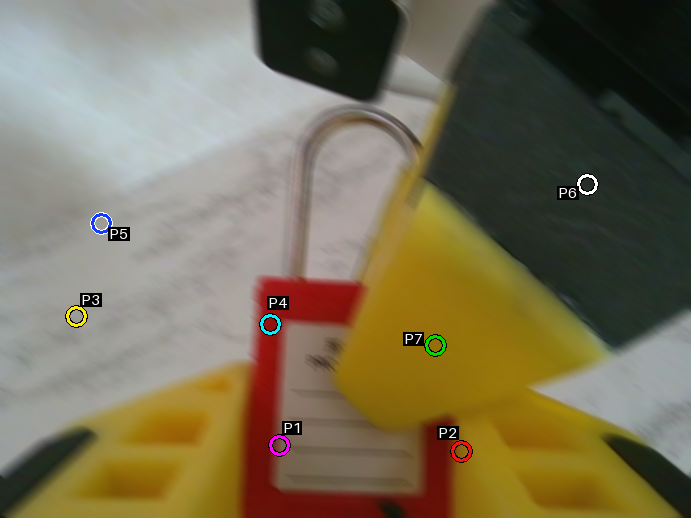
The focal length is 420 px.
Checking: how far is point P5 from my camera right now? I'd estimate 21.4 inches.
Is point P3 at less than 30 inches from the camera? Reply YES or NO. YES
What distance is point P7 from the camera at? It's roughly 2.6 inches from the lens.
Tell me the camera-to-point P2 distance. About 2.4 inches from the camera.
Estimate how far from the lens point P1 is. 2.9 inches.
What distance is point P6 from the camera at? Estimated at 2.4 inches.
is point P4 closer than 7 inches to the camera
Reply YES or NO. YES
